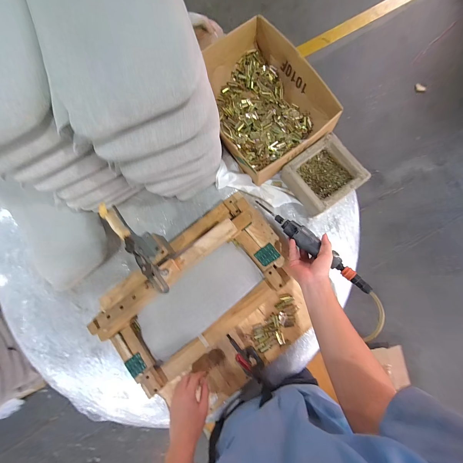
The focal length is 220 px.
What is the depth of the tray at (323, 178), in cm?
60.6
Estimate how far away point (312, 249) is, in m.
0.567
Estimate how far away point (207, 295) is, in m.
0.560
